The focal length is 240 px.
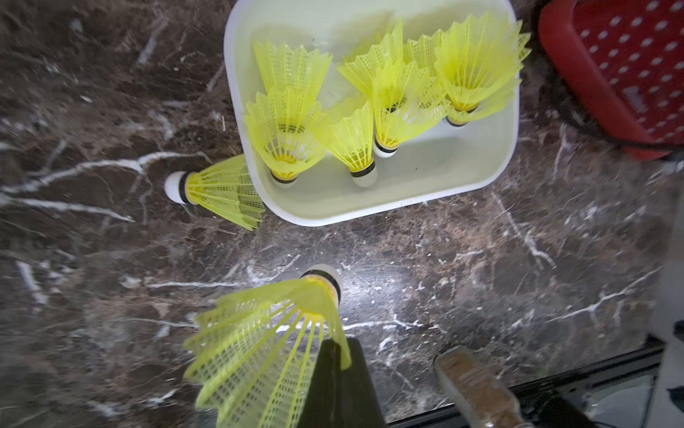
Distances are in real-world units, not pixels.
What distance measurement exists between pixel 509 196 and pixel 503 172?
33mm

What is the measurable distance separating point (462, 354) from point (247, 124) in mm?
364

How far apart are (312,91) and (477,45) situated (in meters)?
0.143

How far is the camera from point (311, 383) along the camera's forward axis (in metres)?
0.070

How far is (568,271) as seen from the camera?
1.222 feet

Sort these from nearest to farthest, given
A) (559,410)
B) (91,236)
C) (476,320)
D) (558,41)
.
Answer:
1. (91,236)
2. (558,41)
3. (476,320)
4. (559,410)

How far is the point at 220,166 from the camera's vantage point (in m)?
0.197

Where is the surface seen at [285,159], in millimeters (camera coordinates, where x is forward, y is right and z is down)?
(193, -43, -41)

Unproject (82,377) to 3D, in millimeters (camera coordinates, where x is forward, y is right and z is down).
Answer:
(229, -247, 147)

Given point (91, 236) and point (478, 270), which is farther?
point (478, 270)

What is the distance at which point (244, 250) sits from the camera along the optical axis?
0.247 m

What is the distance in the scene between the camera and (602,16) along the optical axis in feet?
0.760

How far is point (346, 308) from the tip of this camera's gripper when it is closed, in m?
0.200

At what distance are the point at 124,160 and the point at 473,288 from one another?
41.8cm

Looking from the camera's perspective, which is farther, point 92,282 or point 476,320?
point 476,320

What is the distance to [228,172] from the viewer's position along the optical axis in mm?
188

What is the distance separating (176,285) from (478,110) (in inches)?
12.75

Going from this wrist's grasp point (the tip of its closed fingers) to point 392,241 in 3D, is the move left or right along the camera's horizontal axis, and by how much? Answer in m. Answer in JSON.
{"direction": "right", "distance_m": 0.064}

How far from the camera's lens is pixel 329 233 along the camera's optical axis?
10.47 inches

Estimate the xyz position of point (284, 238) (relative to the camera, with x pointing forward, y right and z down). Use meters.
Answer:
(0.255, -0.057, 0.025)

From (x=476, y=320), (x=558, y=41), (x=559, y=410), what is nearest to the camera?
(x=558, y=41)

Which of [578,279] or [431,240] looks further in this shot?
[578,279]

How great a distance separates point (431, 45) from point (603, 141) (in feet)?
1.106

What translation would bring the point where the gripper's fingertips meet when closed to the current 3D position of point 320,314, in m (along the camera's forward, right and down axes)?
(0.016, -0.009, -0.007)

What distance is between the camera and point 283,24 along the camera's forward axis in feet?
0.603

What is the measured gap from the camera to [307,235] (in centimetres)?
26.1

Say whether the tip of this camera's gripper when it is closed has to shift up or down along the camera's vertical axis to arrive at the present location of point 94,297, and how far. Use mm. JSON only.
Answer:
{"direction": "down", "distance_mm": 22}
